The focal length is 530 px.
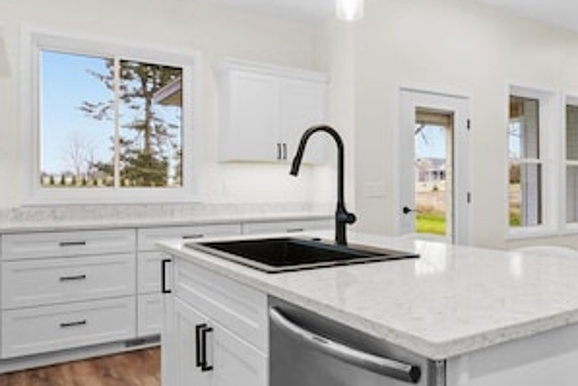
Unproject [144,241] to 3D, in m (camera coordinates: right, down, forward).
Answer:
(-0.99, 0.34, 3.93)

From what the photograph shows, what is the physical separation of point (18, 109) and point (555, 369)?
4.07 metres

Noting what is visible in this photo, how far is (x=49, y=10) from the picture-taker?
4.21 meters

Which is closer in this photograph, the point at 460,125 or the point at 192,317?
the point at 192,317

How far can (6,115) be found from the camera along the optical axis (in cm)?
409

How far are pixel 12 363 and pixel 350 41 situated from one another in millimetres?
3354

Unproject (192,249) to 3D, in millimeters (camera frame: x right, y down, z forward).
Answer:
(-365, 223, 2194)

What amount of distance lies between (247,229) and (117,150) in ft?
4.10

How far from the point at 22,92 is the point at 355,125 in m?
2.48

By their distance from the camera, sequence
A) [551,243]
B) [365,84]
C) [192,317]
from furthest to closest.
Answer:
[551,243]
[365,84]
[192,317]

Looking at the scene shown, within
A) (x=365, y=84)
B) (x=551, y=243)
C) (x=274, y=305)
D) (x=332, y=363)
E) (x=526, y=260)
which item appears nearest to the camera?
(x=332, y=363)

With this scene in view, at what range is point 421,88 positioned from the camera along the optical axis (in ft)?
15.3

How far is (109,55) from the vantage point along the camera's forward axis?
4468 millimetres

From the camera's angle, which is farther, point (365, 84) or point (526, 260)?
point (365, 84)

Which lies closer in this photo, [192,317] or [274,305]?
[274,305]

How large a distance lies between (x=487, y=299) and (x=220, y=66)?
3.87 meters

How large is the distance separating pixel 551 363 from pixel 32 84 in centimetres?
409

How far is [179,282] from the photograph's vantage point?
7.30 feet

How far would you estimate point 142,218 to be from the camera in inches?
172

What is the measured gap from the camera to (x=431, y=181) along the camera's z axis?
15.8ft

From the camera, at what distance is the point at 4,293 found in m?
3.56

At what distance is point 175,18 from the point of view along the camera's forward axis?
463 centimetres

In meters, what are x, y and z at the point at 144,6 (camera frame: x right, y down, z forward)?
(-1.14, -1.53, 4.51)
